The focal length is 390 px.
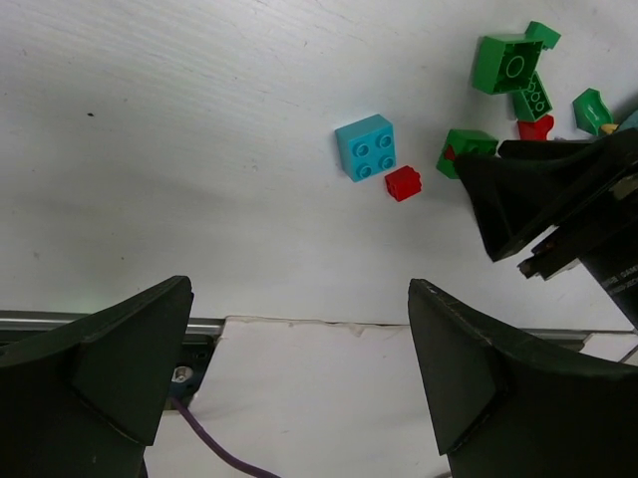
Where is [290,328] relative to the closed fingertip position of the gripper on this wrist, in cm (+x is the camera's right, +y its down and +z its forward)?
(-1.3, 5.9, 20.0)

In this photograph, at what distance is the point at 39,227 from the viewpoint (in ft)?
0.732

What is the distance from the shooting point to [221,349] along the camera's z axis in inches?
13.13

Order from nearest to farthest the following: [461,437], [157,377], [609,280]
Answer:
[461,437]
[157,377]
[609,280]

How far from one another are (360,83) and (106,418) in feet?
0.715

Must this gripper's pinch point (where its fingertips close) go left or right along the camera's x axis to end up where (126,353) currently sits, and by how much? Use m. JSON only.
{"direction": "left", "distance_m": 0.042}

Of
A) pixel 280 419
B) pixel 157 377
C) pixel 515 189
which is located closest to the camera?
pixel 157 377

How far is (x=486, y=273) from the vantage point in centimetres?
41.5

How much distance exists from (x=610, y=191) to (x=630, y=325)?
2.170 feet

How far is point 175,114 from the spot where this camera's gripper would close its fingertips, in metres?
0.128

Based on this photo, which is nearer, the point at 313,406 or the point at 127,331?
the point at 127,331

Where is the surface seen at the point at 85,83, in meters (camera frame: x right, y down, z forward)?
(-0.111, -0.078, 0.190)

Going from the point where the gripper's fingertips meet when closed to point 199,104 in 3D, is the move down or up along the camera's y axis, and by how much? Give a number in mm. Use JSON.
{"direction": "up", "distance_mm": 93}

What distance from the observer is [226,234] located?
0.271m

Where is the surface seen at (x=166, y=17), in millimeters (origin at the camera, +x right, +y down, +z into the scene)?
(-69, -108, 186)

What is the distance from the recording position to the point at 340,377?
0.429 m

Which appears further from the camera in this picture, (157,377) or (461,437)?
(157,377)

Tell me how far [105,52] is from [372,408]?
1.552 ft

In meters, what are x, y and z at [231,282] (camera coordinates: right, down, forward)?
(-0.061, 0.030, 0.298)

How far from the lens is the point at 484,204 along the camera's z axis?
0.836 feet

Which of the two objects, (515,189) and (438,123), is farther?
(438,123)

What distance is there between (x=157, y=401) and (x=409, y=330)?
13.39 inches

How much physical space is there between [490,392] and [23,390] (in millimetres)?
87

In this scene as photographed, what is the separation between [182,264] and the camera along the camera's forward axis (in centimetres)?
27.3

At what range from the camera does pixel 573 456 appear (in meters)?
0.059

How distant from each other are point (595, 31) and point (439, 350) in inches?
11.71

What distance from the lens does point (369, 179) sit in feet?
0.937
